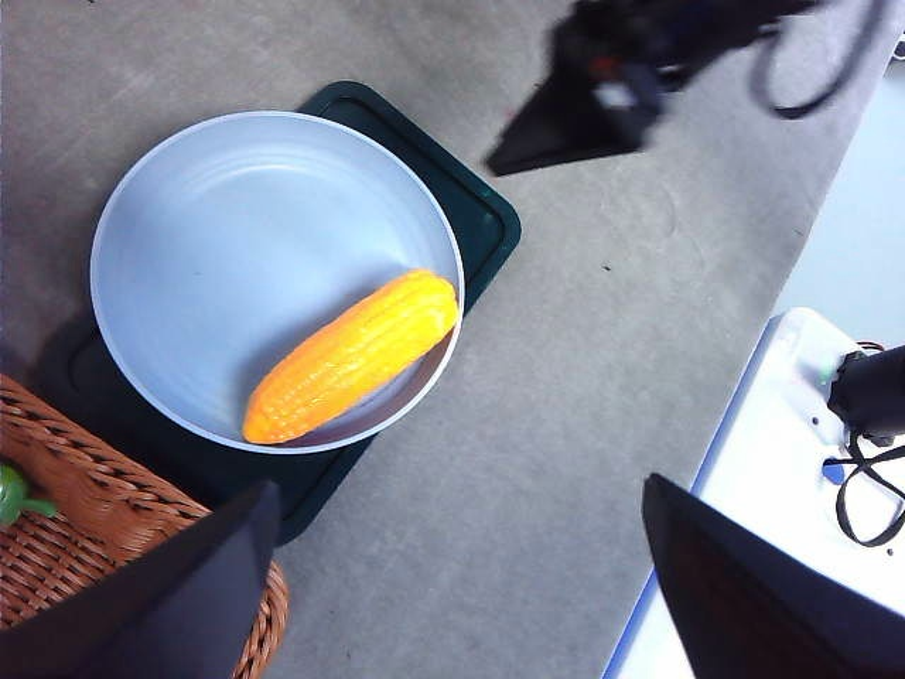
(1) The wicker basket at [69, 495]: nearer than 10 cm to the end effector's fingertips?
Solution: no
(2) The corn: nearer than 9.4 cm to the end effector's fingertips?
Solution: no
